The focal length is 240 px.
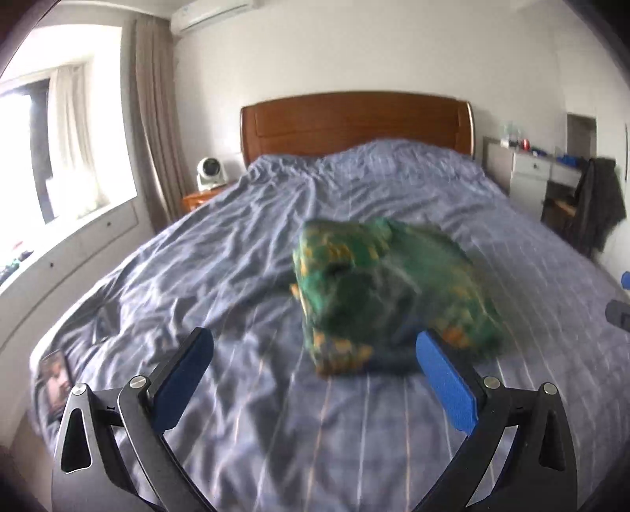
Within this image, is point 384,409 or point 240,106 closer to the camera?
point 384,409

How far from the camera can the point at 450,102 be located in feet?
4.330

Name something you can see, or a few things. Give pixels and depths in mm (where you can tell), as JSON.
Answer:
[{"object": "green garment", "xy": [394, 292]}, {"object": "bed", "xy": [244, 252], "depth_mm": 578}, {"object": "wooden headboard", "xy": [354, 122], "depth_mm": 1505}, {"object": "nightstand", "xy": [201, 197]}, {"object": "white fan", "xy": [209, 173]}]

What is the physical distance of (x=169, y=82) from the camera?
150.3cm

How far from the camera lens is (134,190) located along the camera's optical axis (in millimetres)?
1593

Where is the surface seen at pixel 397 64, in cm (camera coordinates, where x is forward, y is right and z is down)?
(132.0, 63.8, -149.8)

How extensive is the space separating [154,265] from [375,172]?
112.6 centimetres

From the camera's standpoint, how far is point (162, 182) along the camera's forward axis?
1780 mm

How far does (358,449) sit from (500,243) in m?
0.634

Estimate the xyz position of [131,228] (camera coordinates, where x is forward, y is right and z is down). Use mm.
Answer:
(1639, -1544, -282)

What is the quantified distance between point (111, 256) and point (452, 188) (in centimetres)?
234.6

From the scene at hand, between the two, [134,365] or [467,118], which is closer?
[134,365]

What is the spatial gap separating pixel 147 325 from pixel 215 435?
0.851 ft

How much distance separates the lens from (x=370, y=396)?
22.4cm

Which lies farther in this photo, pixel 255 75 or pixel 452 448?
pixel 255 75

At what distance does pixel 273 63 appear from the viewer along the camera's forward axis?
142.9 cm

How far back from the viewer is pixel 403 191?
1012 millimetres

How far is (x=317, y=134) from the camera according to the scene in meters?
1.569
